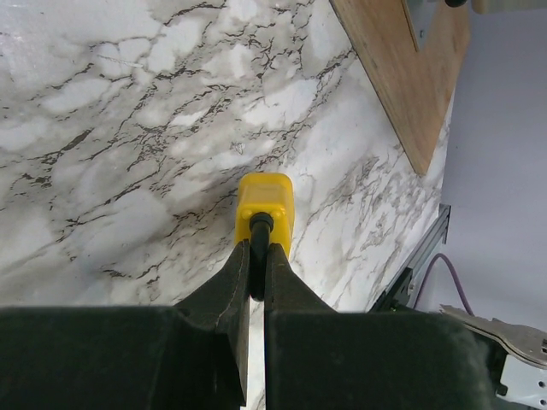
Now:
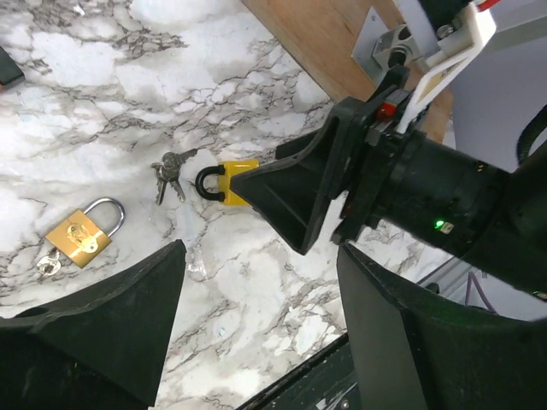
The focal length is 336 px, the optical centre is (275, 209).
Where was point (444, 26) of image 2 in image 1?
moved
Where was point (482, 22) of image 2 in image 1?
moved
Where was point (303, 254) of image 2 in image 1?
moved
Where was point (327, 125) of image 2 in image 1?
moved
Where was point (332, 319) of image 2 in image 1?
hidden
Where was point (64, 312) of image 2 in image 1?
on the gripper
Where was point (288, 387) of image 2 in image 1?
out of view
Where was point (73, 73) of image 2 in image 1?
out of view
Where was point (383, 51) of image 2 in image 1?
out of view
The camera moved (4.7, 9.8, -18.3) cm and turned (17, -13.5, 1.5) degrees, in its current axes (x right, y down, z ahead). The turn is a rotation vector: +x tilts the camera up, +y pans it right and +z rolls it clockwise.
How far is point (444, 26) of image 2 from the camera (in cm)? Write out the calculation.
In image 1: it moved, so can't triangulate
Estimated depth ≈ 14.8 cm
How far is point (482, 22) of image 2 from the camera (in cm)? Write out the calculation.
In image 1: it moved, so can't triangulate
Estimated depth ≈ 14.1 cm
